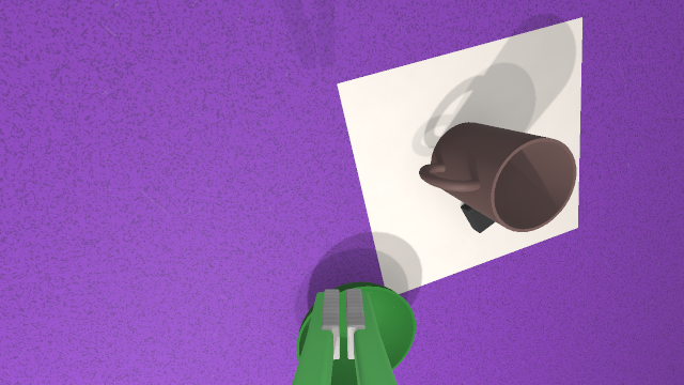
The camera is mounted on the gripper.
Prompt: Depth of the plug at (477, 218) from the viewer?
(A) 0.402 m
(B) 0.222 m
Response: A

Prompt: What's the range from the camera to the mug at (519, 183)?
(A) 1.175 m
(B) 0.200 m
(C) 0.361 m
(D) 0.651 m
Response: C

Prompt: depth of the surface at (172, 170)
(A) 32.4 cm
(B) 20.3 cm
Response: A

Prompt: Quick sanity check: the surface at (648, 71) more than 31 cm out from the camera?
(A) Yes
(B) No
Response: A

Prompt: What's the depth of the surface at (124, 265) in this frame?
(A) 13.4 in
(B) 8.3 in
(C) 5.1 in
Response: A

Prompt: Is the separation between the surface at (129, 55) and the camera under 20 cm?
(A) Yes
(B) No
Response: B

